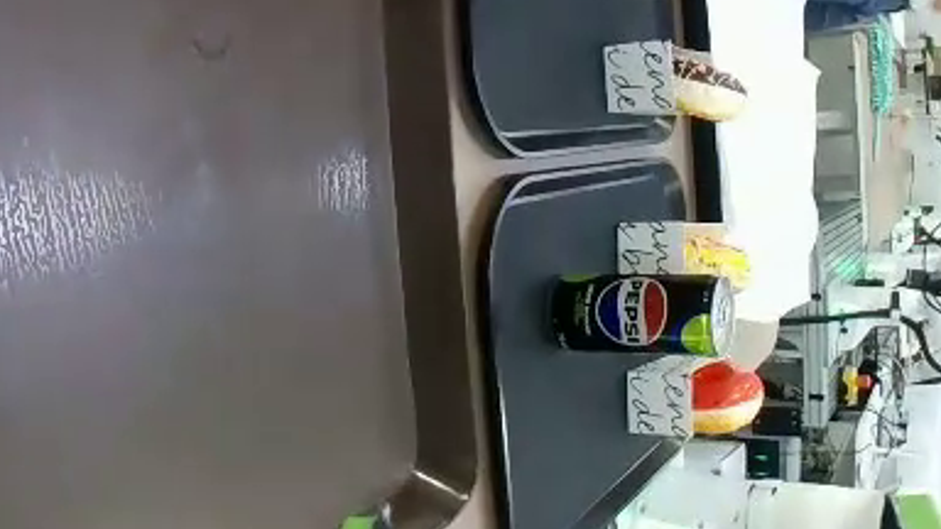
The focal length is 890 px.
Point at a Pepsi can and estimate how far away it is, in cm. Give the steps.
Position in the image: (604, 314)
Opposite edges: (551, 309), (732, 318)
Span in pixels = √((732 − 551)² + (318 − 309)²) = 181 px
Real span ≈ 11.7 cm
Depth = focal length × real span ÷ span in pixels = 890 × 11.7 ÷ 181 = 57.5 cm
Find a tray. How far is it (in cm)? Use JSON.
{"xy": [162, 297], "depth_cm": 30.6}
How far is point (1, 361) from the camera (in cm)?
24.2
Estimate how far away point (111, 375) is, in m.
0.282
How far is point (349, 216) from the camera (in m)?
0.402
